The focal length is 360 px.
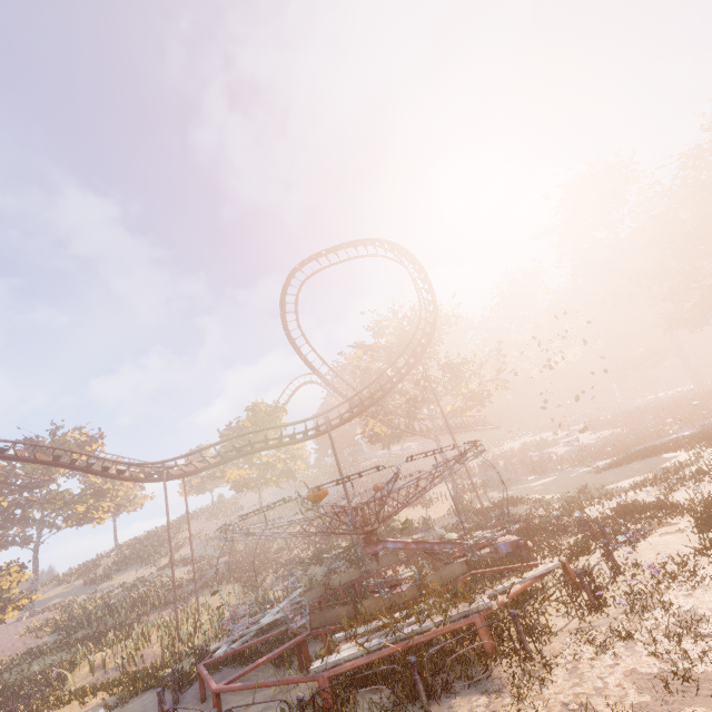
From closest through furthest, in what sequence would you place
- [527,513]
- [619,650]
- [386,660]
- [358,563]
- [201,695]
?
1. [619,650]
2. [386,660]
3. [201,695]
4. [527,513]
5. [358,563]

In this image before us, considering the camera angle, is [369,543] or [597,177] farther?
[597,177]

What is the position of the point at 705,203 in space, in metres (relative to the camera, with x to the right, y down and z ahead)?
(48.50, -21.20, 49.34)

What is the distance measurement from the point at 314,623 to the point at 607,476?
64.7 feet

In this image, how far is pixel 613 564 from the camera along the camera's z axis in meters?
9.07

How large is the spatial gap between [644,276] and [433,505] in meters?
44.5

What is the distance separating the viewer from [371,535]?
12.7 metres

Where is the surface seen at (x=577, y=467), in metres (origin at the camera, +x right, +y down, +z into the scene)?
(19.65, 9.90, 31.52)

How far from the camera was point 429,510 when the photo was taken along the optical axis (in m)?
33.3

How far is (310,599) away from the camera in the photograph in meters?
13.5

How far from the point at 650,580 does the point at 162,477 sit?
2314 centimetres

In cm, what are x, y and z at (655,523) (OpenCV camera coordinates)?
(943, 527, 1120)

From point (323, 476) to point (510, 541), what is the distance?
64407 millimetres

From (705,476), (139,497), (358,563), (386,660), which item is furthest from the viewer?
(139,497)

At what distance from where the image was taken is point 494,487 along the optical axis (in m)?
33.8

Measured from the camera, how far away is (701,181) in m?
48.1

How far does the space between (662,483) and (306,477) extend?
216 ft

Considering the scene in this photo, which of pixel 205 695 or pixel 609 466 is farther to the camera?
pixel 609 466

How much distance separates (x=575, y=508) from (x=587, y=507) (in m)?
0.70

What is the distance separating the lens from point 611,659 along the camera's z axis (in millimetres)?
5422

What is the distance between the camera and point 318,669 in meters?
6.87

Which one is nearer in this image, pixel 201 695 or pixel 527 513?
pixel 201 695

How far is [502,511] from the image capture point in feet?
42.8
